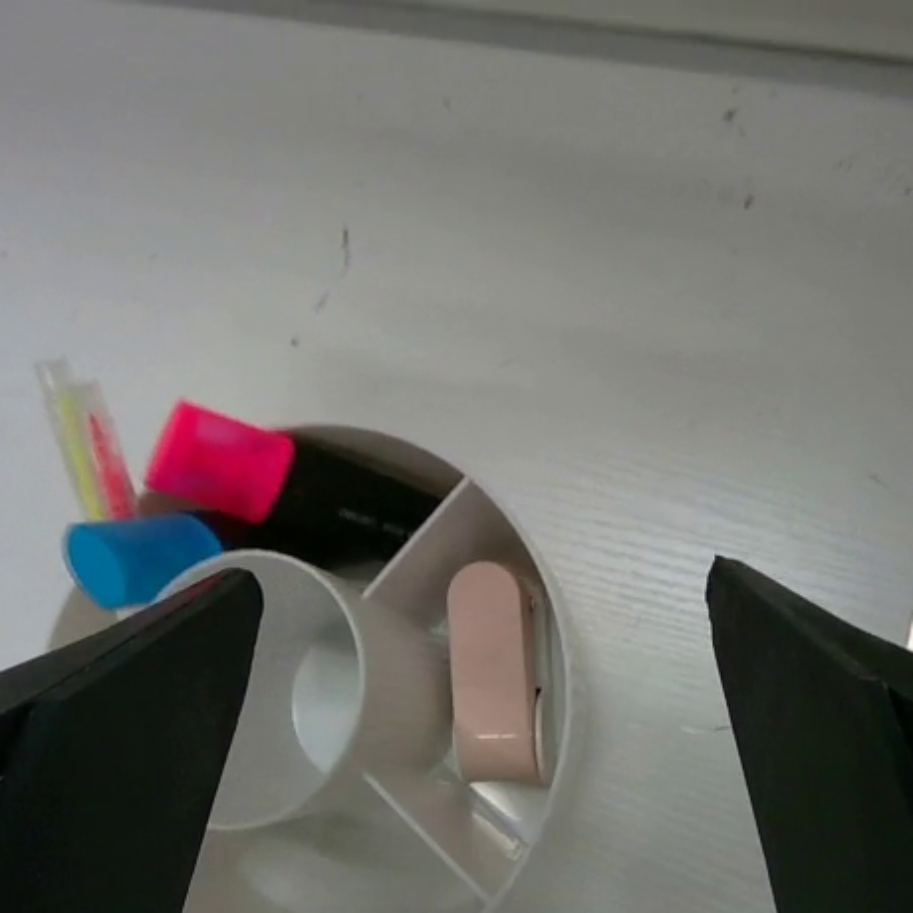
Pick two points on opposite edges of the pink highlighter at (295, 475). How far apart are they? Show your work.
Physical span ≈ 2.5 cm
Opposite edges: (281, 523), (307, 438)
Span in the image = √((307 − 281)² + (523 − 438)²) = 89 px
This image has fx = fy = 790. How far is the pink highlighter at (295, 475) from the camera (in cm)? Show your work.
Depth = focal length × physical span / span in the image = 790 × 2.5 / 89 = 22.2 cm
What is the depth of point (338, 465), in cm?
22.1
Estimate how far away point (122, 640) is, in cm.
10.4
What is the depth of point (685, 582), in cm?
28.5
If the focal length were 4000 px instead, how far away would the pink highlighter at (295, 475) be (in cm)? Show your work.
Depth = focal length × physical span / span in the image = 4000 × 2.5 / 89 = 112.4 cm
